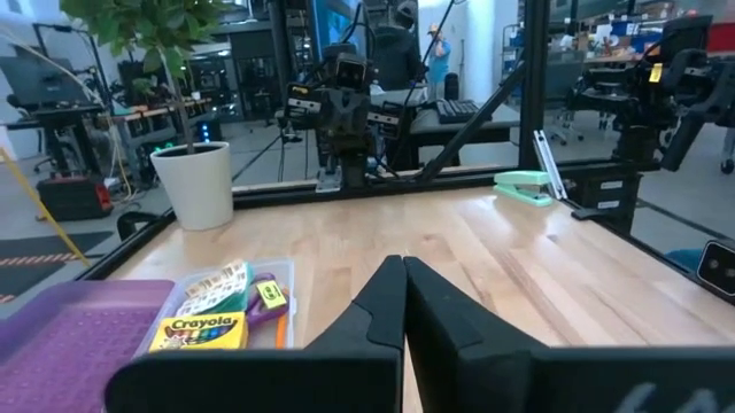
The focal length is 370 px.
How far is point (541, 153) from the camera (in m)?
0.732
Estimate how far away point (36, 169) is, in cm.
393.0
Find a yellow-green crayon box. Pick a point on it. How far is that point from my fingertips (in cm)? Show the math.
Where the fingertips would meet: pixel (405, 275), depth ≈ 11.0 cm
Yellow-green crayon box: pixel (213, 330), depth ≈ 32.5 cm
Ahead = object depth − fingertip depth = 32.5 − 11.0 = 21.5 cm
Right of the fingertips ≈ -14.8 cm
Down from the fingertips ≈ 8.7 cm
Straight-line distance = √(ahead² + right² + down²) = √(21.5² + (-14.8)² + 8.7²) = 27.5 cm
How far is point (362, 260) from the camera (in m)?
0.518
